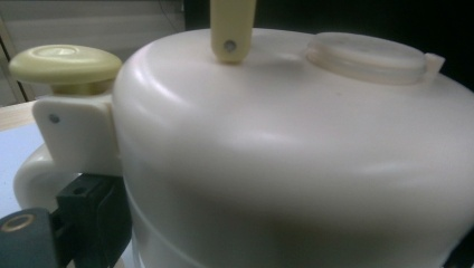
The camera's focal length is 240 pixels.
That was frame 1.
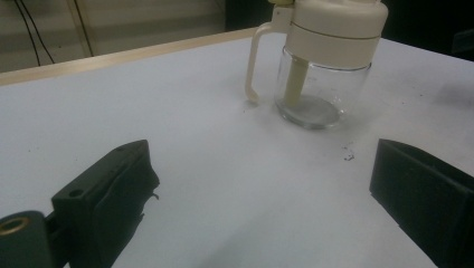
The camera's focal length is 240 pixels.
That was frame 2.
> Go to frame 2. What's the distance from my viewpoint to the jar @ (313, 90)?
Roughly 0.225 meters from the viewpoint.
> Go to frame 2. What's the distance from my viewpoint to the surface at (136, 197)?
I'd say 0.079 meters.
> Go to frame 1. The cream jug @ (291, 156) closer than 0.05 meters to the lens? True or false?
True
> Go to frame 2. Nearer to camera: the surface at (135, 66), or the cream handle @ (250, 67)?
The cream handle @ (250, 67) is the nearer one.
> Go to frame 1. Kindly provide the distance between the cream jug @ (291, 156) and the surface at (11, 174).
My estimate is 0.216 meters.
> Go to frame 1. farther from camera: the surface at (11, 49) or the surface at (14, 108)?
The farther one is the surface at (11, 49).
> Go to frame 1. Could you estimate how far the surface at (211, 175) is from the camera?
Roughly 0.030 meters from the viewpoint.
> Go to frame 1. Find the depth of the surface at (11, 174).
About 0.168 meters.
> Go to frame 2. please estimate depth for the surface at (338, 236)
0.161 meters.
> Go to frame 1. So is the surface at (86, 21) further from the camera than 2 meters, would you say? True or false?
False
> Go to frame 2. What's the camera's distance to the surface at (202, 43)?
Depth: 0.490 meters.
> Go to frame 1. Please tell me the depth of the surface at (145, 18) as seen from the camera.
I'd estimate 1.322 meters.
